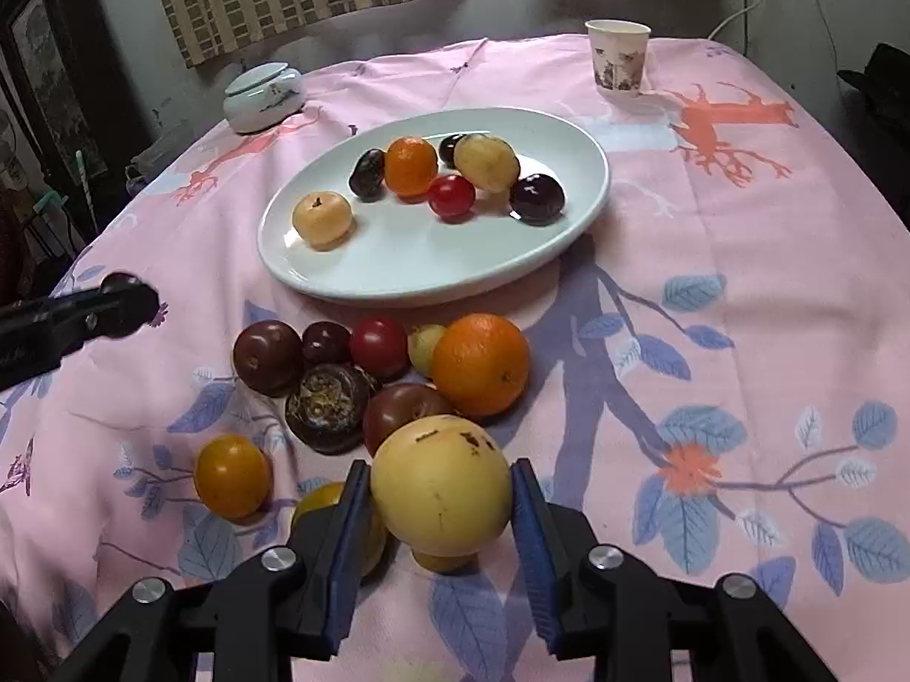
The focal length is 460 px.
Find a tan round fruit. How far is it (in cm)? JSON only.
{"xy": [440, 474], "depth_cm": 10.5}
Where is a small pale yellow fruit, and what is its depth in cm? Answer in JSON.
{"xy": [423, 337], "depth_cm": 22.0}
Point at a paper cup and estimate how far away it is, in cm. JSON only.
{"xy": [616, 43], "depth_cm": 36.6}
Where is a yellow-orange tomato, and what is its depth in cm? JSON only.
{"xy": [234, 474], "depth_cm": 18.5}
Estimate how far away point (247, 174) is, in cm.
47.7
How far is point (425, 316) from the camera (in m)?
0.257
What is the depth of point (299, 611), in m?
0.065
